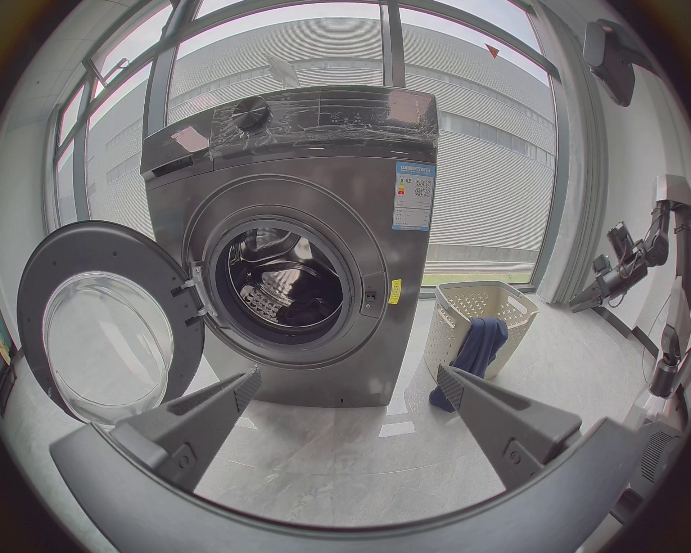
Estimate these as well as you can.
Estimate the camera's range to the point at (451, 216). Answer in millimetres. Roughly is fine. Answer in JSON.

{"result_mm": 1052}

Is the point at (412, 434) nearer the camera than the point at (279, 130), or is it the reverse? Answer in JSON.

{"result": "point at (279, 130)"}

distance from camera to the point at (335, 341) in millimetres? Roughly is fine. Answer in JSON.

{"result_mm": 417}

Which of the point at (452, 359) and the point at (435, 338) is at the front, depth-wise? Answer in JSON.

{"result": "point at (452, 359)"}

